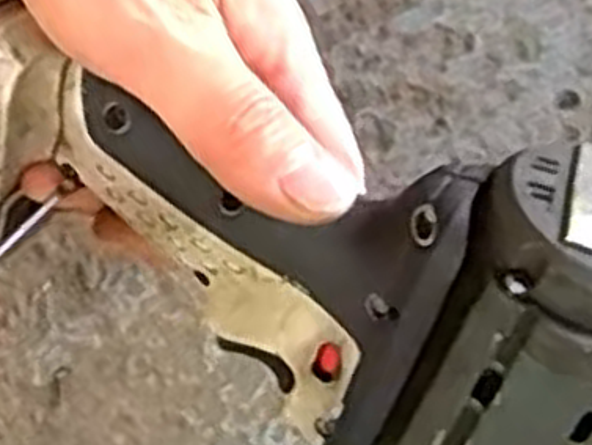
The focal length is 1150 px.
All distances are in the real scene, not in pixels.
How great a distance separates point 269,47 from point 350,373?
89 mm

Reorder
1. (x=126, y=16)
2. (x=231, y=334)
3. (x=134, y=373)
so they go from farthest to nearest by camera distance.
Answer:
1. (x=134, y=373)
2. (x=231, y=334)
3. (x=126, y=16)

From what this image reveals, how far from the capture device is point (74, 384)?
1.437 feet

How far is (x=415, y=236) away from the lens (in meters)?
0.281

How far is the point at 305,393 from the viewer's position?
322 mm

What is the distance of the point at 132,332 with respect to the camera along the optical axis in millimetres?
447

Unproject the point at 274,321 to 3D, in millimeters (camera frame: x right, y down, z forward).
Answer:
(-6, 27, 312)

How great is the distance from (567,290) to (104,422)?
0.743 ft

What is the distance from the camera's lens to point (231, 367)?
44.8 centimetres

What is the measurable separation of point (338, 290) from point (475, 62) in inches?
8.37

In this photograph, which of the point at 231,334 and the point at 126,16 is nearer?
the point at 126,16

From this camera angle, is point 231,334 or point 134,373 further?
point 134,373

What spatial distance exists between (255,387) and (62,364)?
0.246ft

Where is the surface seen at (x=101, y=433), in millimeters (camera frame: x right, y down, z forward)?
(-74, 80, 435)

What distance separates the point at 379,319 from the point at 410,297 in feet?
0.042

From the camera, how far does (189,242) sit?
30.4 cm

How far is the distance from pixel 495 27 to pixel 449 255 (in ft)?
0.775

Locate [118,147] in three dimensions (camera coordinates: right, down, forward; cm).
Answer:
(-4.6, -2.0, 29.7)

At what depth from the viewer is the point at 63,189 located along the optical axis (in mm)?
310

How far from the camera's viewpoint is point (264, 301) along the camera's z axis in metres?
0.308

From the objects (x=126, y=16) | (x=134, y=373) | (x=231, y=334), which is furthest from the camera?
(x=134, y=373)

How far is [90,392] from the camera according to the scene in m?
0.438
